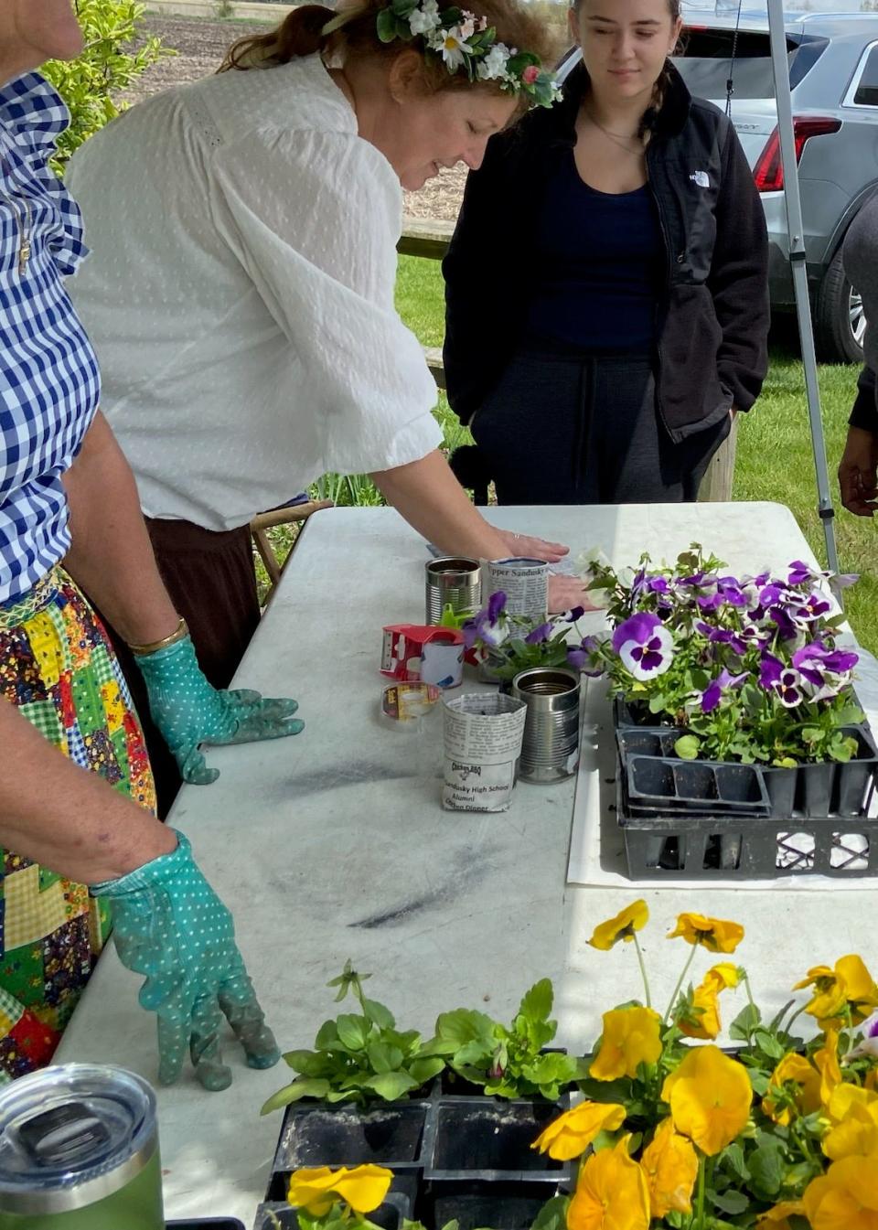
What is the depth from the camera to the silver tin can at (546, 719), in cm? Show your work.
Edges: (546, 667), (546, 784)
True size parallel to the image plane ≈ 15.0 cm
Apparent size = 784 - 667 = 117 px
Focal length ≈ 1290 px
Depth = focal length × true size / apparent size = 1290 × 15.0 / 117 = 165.4 cm
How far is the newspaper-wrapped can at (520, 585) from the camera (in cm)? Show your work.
Edges: (483, 589), (548, 589)
True size parallel to the image plane ≈ 9.9 cm
Apparent size = 548 - 483 = 65 px
Depth = focal length × true size / apparent size = 1290 × 9.9 / 65 = 196.5 cm
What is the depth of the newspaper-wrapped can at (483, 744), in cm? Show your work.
Edges: (483, 692), (483, 813)
True size parallel to the image plane ≈ 14.7 cm
Apparent size = 813 - 692 = 121 px
Depth = focal length × true size / apparent size = 1290 × 14.7 / 121 = 156.7 cm
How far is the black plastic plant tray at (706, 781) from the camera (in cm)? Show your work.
Edges: (626, 783), (768, 794)
True size parallel to the image plane ≈ 16.5 cm
Apparent size = √((768 - 626)² + (794 - 783)²) = 142 px
Depth = focal length × true size / apparent size = 1290 × 16.5 / 142 = 149.9 cm
